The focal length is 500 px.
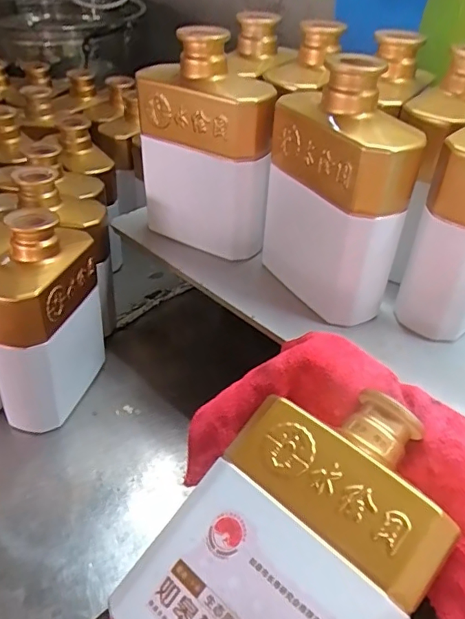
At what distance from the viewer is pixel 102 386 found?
45.7 centimetres

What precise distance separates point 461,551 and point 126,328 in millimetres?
376

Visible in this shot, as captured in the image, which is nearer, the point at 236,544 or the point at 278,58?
the point at 236,544

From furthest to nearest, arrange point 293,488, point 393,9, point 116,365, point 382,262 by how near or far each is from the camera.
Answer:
point 393,9 > point 116,365 > point 382,262 > point 293,488

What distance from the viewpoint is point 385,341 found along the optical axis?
14.23 inches

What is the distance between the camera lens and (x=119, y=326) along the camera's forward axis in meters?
0.53

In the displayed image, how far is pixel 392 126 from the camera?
0.31m

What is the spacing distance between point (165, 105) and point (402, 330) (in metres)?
0.25

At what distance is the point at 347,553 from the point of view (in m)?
0.22

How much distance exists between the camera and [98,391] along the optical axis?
45.0 cm

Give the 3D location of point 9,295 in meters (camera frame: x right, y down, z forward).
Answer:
(-0.152, -0.010, 0.341)

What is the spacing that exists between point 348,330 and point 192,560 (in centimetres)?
19.7

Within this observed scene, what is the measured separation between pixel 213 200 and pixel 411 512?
287 millimetres

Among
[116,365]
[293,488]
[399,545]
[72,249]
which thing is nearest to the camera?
[399,545]

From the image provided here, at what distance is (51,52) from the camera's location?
683mm

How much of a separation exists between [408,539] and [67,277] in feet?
0.93

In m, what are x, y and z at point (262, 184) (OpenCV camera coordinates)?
(0.023, -0.096, 0.384)

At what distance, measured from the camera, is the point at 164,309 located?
564 millimetres

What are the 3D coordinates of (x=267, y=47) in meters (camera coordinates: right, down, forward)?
(0.030, -0.225, 0.432)

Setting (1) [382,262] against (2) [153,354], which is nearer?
(1) [382,262]

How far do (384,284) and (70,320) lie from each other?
24.1cm

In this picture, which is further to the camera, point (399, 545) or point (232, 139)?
point (232, 139)

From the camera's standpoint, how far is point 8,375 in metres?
0.40
